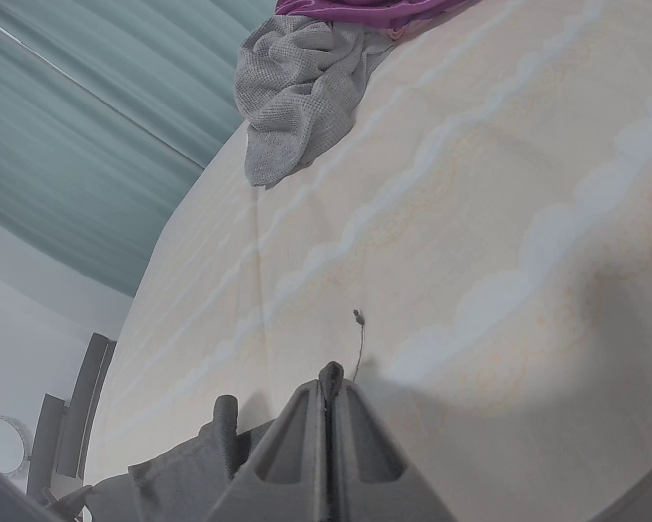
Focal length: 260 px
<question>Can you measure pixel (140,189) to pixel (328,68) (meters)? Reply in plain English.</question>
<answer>Measured point to point, pixel (140,189) and pixel (328,68) are 1.782 m apart.</answer>
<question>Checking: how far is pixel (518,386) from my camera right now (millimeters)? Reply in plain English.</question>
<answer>The distance between the lens and pixel (518,386) is 57 mm.</answer>
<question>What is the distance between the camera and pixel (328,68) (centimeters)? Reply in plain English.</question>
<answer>Looking through the camera, pixel (328,68) is about 20.7 cm away.</answer>
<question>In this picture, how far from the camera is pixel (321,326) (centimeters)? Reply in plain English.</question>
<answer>The z-distance from the camera to pixel (321,326) is 12.1 cm.</answer>
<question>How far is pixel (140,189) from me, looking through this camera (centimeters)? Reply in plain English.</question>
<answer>The range from the camera to pixel (140,189) is 144.4 cm.</answer>
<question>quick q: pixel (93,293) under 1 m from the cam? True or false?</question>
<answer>false</answer>
